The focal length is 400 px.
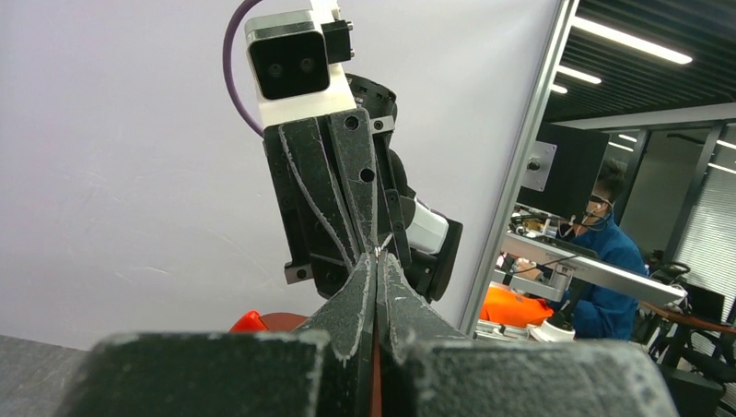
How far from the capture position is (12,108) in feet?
2.48

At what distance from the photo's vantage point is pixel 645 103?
13.619 ft

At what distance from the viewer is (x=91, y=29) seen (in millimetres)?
742

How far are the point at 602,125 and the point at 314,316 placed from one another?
5492 mm

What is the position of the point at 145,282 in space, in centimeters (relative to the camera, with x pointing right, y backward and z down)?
(-44.8, -81.1, 15.0)

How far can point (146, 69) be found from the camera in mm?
757

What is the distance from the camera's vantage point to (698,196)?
12.889 ft

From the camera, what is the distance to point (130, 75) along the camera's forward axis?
757mm

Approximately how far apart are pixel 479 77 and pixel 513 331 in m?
0.97

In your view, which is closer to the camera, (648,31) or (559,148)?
(559,148)

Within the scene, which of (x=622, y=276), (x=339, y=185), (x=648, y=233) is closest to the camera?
(x=339, y=185)

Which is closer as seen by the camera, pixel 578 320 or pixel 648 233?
pixel 578 320

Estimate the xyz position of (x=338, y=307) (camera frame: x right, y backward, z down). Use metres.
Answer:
(-0.007, -0.093, 0.023)

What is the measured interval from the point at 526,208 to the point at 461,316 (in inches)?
12.81

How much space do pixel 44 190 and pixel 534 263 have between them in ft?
3.46

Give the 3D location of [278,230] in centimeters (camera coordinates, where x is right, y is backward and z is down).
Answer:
(-18.0, -81.1, 4.4)

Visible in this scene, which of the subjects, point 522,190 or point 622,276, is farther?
point 522,190

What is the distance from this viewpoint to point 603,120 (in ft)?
15.34

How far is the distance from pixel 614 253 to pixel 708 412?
201.2 centimetres

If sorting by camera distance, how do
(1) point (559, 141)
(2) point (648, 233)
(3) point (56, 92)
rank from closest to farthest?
1. (3) point (56, 92)
2. (1) point (559, 141)
3. (2) point (648, 233)

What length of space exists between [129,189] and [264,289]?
0.33 m

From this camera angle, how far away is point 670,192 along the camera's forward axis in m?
4.16

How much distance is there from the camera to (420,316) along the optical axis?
87 mm
